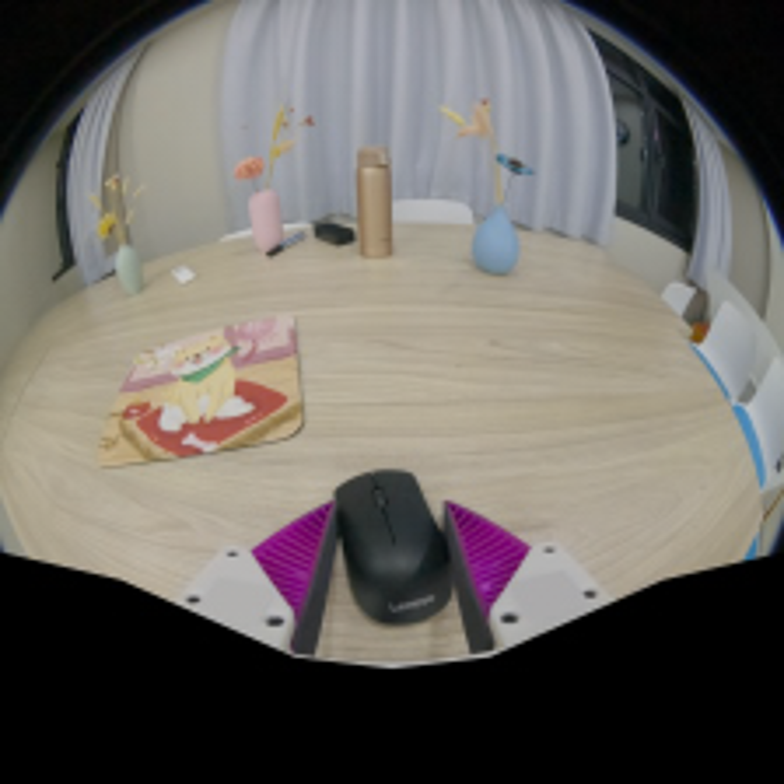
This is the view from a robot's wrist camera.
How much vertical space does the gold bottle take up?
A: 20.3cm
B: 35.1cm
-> A: 20.3cm
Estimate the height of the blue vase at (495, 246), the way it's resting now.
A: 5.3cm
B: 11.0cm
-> B: 11.0cm
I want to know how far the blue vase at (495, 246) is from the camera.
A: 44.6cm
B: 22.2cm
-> A: 44.6cm
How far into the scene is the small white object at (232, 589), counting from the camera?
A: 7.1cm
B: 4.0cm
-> A: 7.1cm
